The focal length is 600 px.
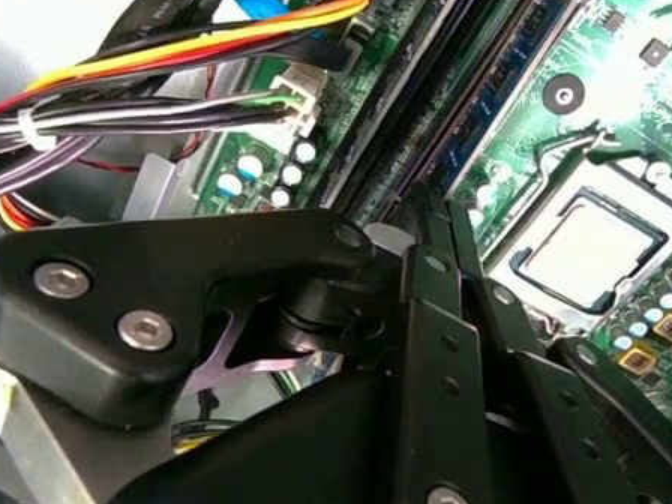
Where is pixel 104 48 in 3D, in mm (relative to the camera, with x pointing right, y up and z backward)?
(-49, 43, -129)

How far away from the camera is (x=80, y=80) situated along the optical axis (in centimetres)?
13.2

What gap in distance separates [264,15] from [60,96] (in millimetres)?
48

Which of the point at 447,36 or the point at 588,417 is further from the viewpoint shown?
the point at 447,36

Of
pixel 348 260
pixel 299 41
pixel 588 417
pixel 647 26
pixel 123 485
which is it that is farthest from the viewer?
pixel 647 26

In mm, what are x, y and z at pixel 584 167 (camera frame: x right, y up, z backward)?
(75, 26, -174)

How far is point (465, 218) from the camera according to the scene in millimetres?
155

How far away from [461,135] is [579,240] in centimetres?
5.3

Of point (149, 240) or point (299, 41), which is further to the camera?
point (299, 41)

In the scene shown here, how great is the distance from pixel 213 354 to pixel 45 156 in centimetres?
7.3

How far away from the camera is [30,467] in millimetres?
76

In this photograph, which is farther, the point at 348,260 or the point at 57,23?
the point at 57,23

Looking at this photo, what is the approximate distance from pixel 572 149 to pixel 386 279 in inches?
3.52

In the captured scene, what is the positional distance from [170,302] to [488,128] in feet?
0.38

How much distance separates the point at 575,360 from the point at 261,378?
0.538 ft

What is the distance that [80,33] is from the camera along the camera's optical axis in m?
0.20

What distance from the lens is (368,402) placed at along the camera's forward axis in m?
0.09

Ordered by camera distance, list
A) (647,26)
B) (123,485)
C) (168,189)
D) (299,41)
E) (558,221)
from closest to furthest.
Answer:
(123,485) → (299,41) → (647,26) → (558,221) → (168,189)

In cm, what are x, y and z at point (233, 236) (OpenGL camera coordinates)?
(-1.7, 0.3, -10.4)

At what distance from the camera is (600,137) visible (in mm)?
171

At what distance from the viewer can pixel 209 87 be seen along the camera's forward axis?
17.8cm

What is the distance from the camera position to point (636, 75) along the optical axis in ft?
0.53

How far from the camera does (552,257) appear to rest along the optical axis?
0.19 metres
